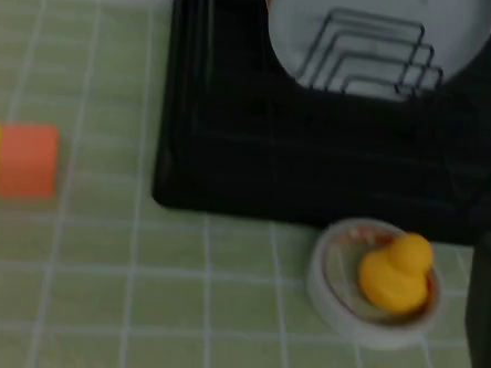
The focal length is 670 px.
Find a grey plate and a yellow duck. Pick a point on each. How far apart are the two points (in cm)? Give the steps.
Grey plate: pixel (385, 3), depth ≈ 56.1 cm
Yellow duck: pixel (396, 273), depth ≈ 47.2 cm
Offset across the image ≈ 20.5 cm
Depth offset = 56.1 − 47.2 = 8.9 cm
Straight-line distance = √(offset across the image² + depth offset²) = √(20.5² + 8.9²) = 22.3 cm
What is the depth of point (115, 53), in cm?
64.8
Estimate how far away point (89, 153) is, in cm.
53.3
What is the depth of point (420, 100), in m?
0.62
